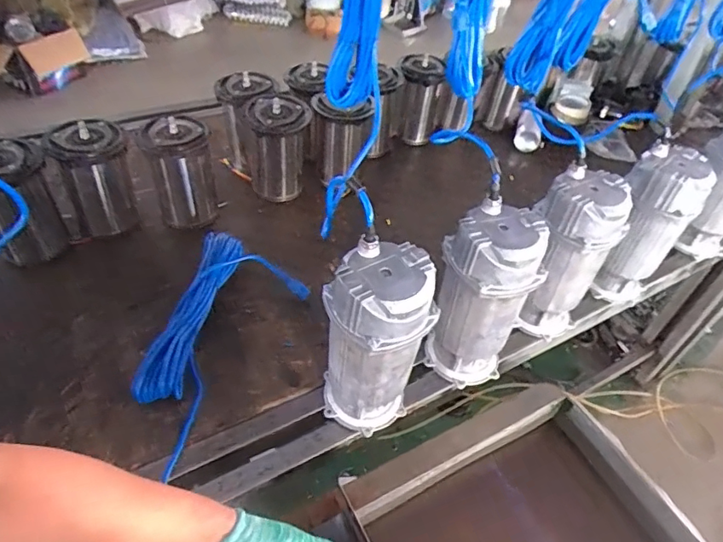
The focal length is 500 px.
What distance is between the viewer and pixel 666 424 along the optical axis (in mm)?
1921

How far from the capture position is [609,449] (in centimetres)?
82.9

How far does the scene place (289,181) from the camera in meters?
1.170

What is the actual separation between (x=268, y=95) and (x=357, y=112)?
8.30 inches

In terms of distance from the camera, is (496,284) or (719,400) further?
(719,400)

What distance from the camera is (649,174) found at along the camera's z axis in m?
0.865

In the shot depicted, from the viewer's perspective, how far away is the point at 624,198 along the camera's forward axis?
2.560ft

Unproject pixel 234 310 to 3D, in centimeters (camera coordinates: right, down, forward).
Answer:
(-23.8, 7.5, 95.0)

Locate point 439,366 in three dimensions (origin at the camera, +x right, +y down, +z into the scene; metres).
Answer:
(0.136, 0.168, 0.882)

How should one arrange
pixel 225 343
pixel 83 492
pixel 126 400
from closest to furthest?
pixel 83 492
pixel 126 400
pixel 225 343

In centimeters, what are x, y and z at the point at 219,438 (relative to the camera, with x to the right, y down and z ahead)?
(-21.5, 25.4, 76.4)

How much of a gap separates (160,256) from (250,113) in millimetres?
343

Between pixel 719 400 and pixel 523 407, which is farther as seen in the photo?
pixel 719 400

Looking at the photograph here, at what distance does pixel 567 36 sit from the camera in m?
1.015

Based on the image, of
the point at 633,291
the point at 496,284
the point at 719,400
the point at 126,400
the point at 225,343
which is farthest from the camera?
the point at 719,400

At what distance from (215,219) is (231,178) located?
11.3 cm

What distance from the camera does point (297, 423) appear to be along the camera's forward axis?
794 mm

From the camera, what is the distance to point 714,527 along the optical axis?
1.385 metres

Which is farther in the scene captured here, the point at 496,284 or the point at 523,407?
the point at 523,407

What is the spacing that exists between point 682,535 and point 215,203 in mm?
1046

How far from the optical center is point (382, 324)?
1.949 feet

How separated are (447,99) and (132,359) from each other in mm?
1002

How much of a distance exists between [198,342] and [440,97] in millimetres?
884
